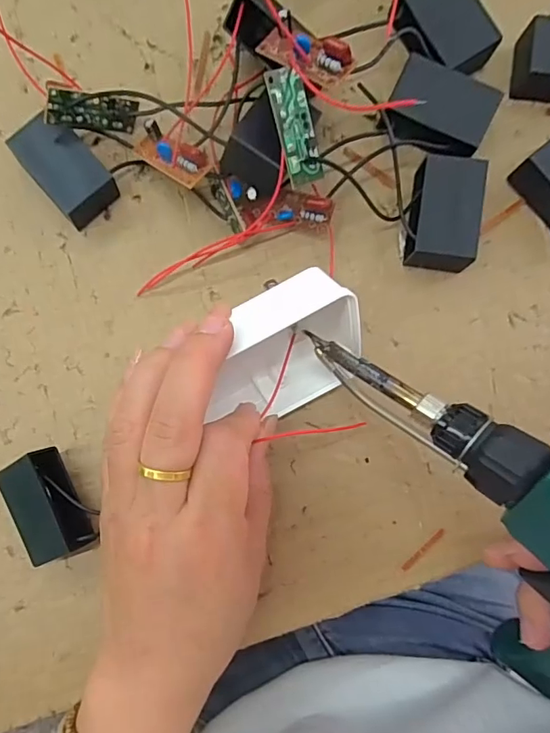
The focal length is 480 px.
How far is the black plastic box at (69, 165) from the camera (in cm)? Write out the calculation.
Opposite edges: (26, 123), (103, 213)
Real span ≈ 5.8 cm
Apparent span = √((103 - 26)² + (213 - 123)²) = 118 px
Distance = focal length × real span / apparent span = 480 × 5.8 / 118 = 23.6 cm
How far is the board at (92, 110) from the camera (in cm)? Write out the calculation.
Opposite edges: (46, 105), (137, 117)
Real span ≈ 4.3 cm
Apparent span = √((137 - 46)² + (117 - 105)²) = 92 px
Distance = focal length × real span / apparent span = 480 × 4.3 / 92 = 22.4 cm
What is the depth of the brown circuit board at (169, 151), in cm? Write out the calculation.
Opposite edges: (142, 138), (206, 176)
Real span ≈ 3.4 cm
Apparent span = √((206 - 142)² + (176 - 138)²) = 74 px
Distance = focal length × real span / apparent span = 480 × 3.4 / 74 = 22.1 cm
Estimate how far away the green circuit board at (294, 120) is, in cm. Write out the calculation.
Opposite edges: (281, 67), (309, 184)
Real span ≈ 5.1 cm
Apparent span = √((309 - 281)² + (184 - 67)²) = 120 px
Distance = focal length × real span / apparent span = 480 × 5.1 / 120 = 20.4 cm
